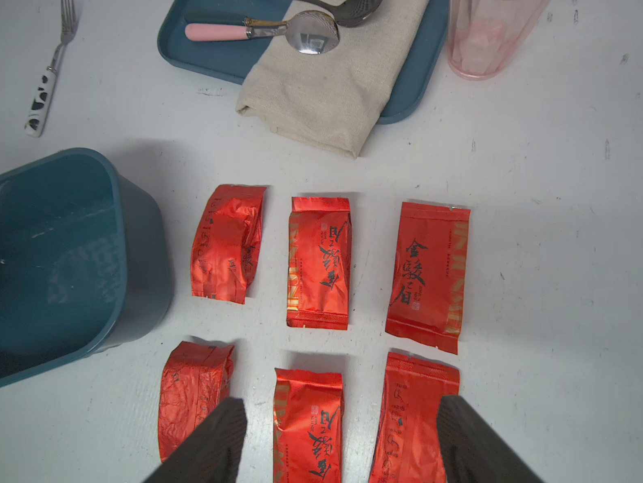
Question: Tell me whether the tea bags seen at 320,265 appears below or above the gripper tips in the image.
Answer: Above.

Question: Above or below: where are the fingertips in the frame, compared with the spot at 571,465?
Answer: Above.

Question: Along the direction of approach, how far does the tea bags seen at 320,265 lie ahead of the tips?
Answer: Approx. 134 mm.

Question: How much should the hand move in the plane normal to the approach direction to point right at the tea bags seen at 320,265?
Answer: Left by 4 mm, then down by 26 mm.

